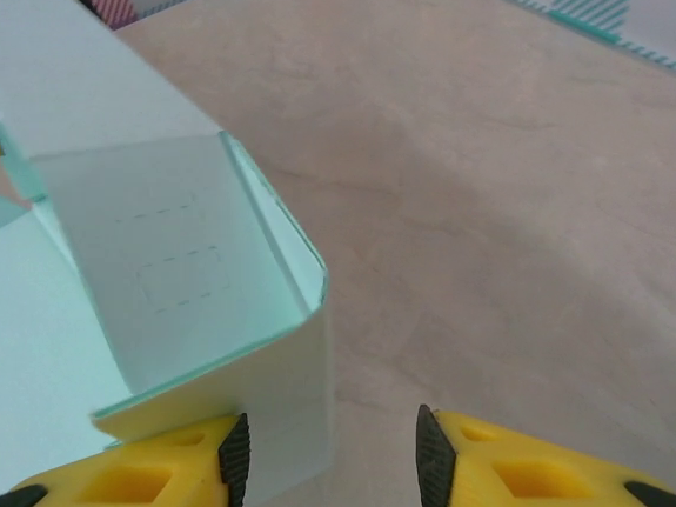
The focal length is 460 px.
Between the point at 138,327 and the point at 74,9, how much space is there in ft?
0.352

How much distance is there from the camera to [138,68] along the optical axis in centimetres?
11.0

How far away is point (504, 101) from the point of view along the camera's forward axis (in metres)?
0.422

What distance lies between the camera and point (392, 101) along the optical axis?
449 millimetres

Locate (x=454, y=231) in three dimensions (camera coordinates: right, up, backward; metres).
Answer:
(0.085, 0.016, -0.340)

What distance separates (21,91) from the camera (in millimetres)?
99

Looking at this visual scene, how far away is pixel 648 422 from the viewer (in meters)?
0.243

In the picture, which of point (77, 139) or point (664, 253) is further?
point (664, 253)

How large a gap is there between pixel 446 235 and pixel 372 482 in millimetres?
176

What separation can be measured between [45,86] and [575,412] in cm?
27.6

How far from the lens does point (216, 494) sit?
0.070 metres

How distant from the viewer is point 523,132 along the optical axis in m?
0.394

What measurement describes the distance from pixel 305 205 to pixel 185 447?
316 mm

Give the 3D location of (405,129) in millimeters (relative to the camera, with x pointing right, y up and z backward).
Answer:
(60, 111, -419)

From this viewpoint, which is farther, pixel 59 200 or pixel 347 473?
pixel 347 473

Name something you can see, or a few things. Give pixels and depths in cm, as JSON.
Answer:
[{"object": "box", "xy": [179, 264], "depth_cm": 8.9}]

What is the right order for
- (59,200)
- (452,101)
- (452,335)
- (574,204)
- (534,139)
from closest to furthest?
1. (59,200)
2. (452,335)
3. (574,204)
4. (534,139)
5. (452,101)

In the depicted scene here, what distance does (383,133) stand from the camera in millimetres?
421
